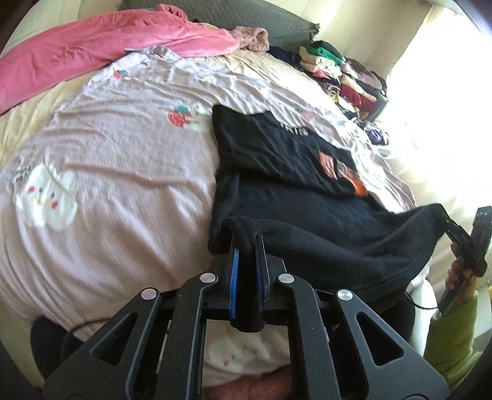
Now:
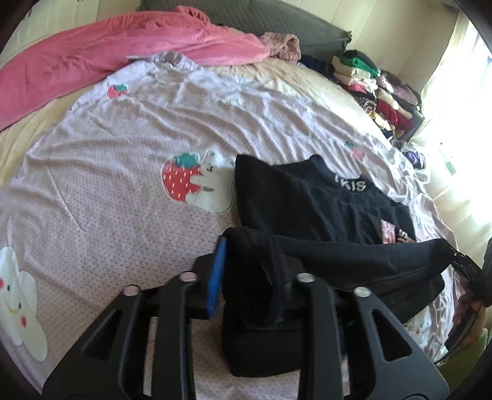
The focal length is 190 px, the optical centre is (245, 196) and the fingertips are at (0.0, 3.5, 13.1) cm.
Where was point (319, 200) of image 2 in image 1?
[264, 129]
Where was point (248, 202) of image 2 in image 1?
[220, 125]
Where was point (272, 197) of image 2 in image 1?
[234, 124]
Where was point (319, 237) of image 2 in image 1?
[265, 145]
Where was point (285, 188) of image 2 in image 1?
[241, 120]
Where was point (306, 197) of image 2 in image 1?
[255, 125]
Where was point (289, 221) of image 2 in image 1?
[244, 135]
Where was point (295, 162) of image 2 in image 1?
[250, 113]
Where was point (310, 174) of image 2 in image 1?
[260, 117]
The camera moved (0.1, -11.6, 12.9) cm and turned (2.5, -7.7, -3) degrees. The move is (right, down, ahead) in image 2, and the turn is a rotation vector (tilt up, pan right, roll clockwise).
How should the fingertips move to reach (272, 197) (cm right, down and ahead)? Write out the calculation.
In image 1: (234, 124)
Lens distortion: too large to triangulate
Depth by eye ~ 19.9 cm
Right of the camera = (x - centre x) * depth / focal length = (272 - 245) * 19.9 / 190 = 2.8 cm
Down from the camera = (y - centre y) * depth / focal length = (197 - 196) * 19.9 / 190 = 0.1 cm
Offset = (right, down, depth) - fingertips = (2.8, 0.1, 19.9) - (0.0, 3.5, 13.1) = (2.8, -3.4, 6.8) cm
If I closed now, would that point be between the fingertips? no
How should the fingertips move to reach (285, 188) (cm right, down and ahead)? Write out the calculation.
In image 1: (241, 120)
Lens distortion: too large to triangulate
Depth by eye ~ 20.8 cm
Right of the camera = (x - centre x) * depth / focal length = (285 - 245) * 20.8 / 190 = 4.4 cm
Down from the camera = (y - centre y) * depth / focal length = (188 - 196) * 20.8 / 190 = -0.9 cm
Offset = (right, down, depth) - fingertips = (4.4, -0.9, 20.8) - (0.0, 3.5, 13.1) = (4.4, -4.4, 7.7) cm
If I closed now, would that point be between the fingertips? no
